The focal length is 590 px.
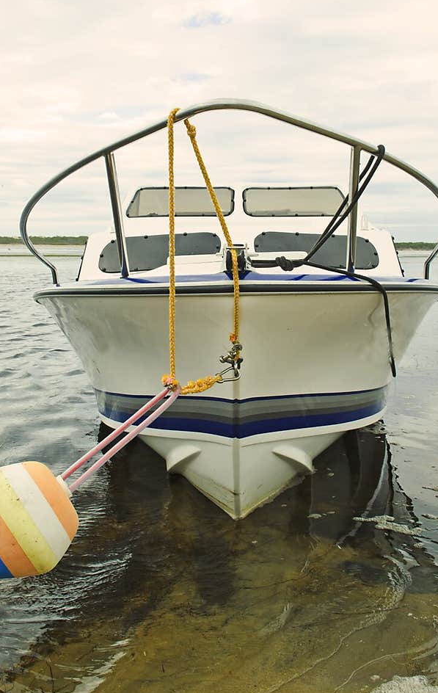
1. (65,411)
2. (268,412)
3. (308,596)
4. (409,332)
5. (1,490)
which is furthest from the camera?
(65,411)

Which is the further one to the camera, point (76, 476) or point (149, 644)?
point (76, 476)

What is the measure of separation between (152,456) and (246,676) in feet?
10.6

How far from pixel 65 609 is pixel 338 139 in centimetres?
306

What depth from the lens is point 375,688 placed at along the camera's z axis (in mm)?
2657

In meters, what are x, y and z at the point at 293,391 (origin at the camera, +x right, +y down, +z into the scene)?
(0.55, 0.33, 4.38)

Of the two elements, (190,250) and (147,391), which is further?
(190,250)

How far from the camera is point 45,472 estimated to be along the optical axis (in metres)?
2.92

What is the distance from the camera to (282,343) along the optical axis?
407 cm

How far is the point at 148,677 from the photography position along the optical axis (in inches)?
111

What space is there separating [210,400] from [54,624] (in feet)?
5.52

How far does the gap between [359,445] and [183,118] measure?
4083 millimetres

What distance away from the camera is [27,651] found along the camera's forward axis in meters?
3.03

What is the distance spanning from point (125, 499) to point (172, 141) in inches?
115

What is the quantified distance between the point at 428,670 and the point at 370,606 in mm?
564

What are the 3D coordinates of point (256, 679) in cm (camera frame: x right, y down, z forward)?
(17, 149, 278)

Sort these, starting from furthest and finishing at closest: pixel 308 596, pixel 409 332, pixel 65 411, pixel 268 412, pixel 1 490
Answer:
1. pixel 65 411
2. pixel 409 332
3. pixel 268 412
4. pixel 308 596
5. pixel 1 490

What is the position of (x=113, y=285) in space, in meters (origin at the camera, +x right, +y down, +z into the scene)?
(-0.74, -0.43, 4.16)

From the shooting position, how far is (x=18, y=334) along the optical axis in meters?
12.8

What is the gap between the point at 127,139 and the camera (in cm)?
366

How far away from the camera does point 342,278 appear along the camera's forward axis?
398 centimetres

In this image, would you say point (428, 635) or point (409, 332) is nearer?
point (428, 635)

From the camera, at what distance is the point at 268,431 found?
14.4 ft
